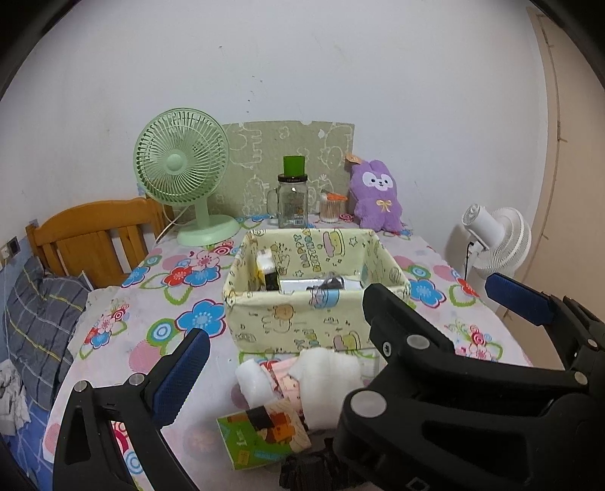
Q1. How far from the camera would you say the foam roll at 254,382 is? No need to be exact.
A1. about 8 inches

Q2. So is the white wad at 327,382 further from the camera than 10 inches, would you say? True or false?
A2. false

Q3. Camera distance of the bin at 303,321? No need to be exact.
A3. about 9 inches

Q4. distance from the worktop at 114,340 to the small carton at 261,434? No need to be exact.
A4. about 11 inches

